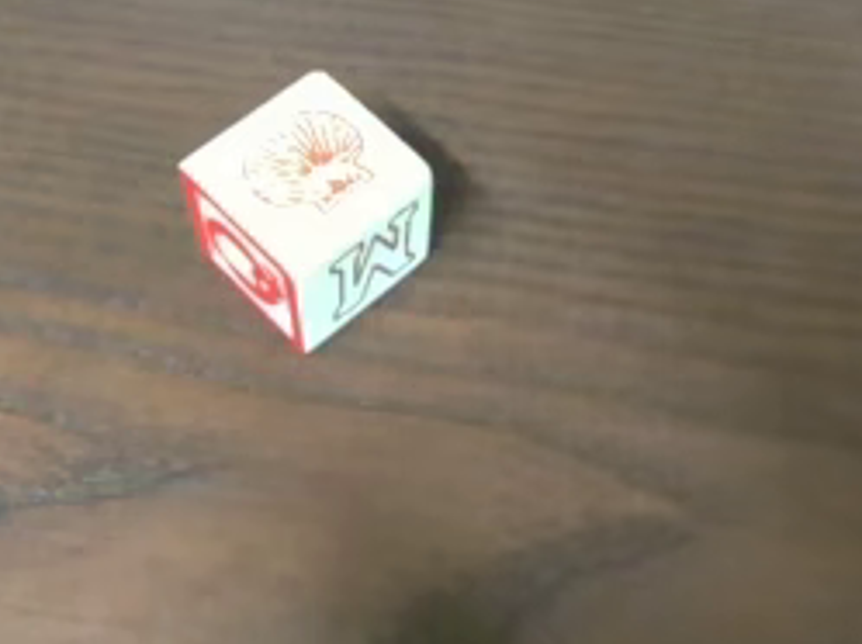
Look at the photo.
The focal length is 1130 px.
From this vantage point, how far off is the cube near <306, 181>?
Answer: 18.2 centimeters
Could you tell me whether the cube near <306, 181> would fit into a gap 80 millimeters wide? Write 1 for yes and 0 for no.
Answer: 1
